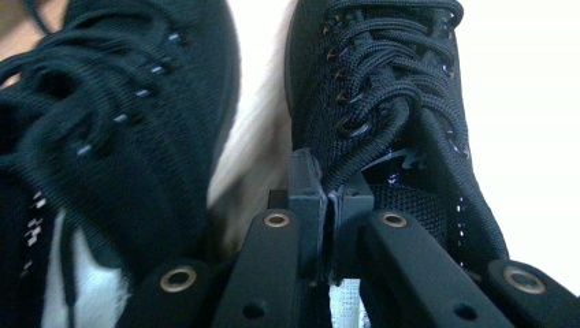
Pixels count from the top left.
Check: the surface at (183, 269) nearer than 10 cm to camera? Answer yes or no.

yes

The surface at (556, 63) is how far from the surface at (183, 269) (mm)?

Somewhere around 264 mm.

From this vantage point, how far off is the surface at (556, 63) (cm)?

20 cm or so.

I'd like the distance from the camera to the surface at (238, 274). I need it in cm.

I'd say 6 cm.

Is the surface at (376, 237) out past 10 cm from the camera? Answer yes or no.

no

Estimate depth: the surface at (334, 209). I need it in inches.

Roughly 3 in from the viewpoint.

